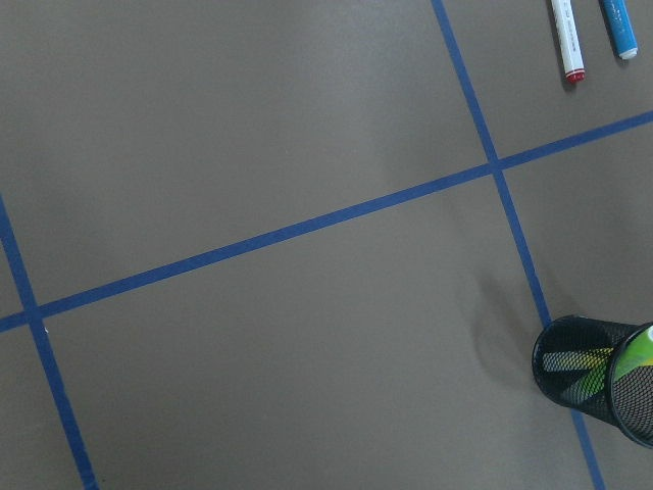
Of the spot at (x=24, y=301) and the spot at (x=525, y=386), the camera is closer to the spot at (x=24, y=301).
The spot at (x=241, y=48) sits 39.5 centimeters from the camera.
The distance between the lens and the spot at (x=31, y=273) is 36.2 centimeters.
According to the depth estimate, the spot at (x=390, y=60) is 41.4 centimeters from the camera.
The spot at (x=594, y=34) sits 44.7 centimeters from the camera.
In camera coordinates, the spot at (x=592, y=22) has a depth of 44.7 centimeters.
